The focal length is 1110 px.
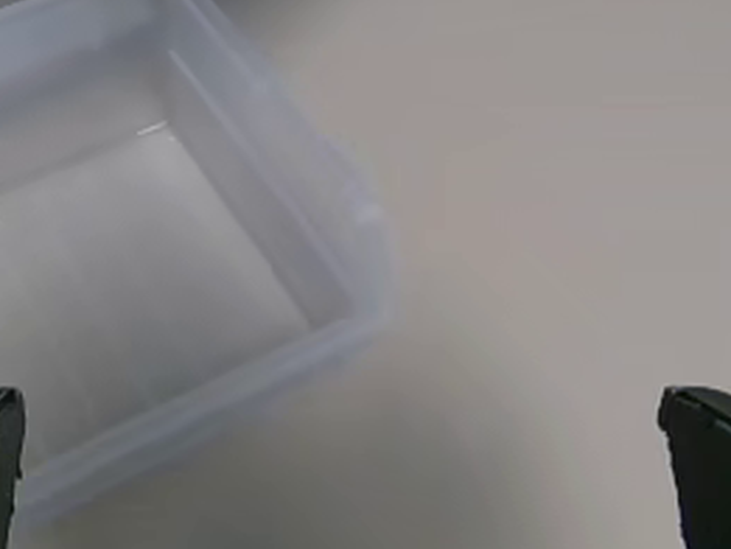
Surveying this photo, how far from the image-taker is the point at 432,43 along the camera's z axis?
12.14 inches

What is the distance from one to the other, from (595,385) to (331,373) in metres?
0.056

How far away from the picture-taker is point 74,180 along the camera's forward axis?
0.270m

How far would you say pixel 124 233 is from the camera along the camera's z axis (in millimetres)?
261

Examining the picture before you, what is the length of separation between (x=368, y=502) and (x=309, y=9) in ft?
0.508

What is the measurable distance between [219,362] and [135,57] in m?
0.086

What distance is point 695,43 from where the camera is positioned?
31.2 cm

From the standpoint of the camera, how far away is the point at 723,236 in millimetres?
269

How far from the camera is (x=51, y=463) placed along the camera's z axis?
21.3 cm

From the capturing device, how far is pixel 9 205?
10.37 inches

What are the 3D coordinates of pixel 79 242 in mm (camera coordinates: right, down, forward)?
(-68, -8, 258)

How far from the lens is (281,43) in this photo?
0.307 meters

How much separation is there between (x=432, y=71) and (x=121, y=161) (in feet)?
0.283

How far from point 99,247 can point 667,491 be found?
13.7cm

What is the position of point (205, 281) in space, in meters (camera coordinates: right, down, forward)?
(-0.037, 0.002, 0.254)

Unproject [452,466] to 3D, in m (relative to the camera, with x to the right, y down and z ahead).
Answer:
(0.017, 0.039, 0.225)

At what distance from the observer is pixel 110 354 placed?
0.238 meters

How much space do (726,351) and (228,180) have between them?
12.1cm
